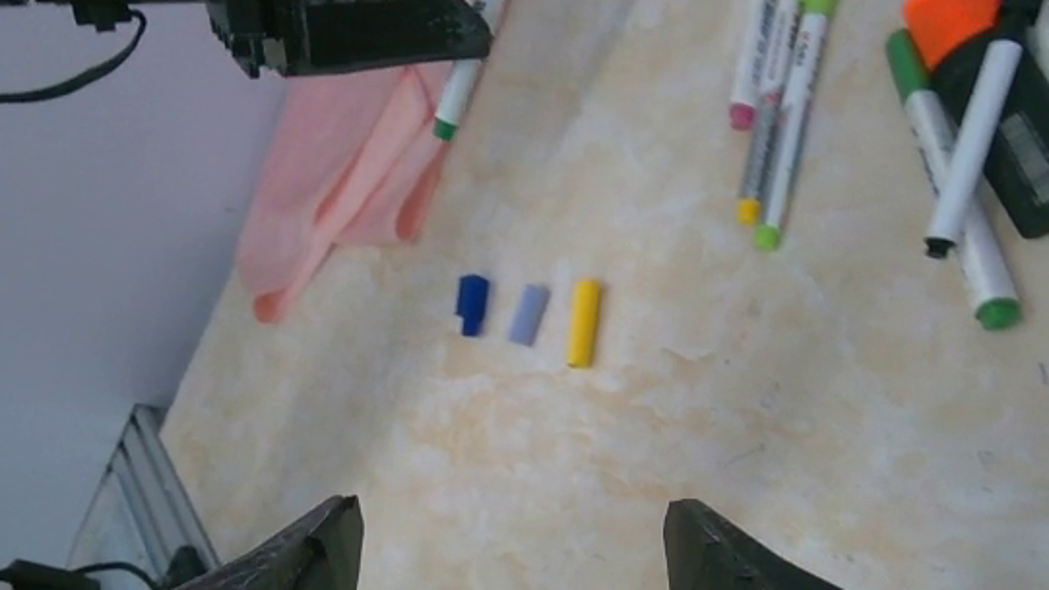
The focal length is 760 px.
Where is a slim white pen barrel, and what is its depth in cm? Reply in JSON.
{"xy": [985, 109], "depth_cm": 24.4}
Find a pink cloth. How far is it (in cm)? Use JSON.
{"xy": [351, 167], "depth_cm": 54.7}
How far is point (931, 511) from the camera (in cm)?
25.0
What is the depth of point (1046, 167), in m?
0.238
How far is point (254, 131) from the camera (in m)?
0.680
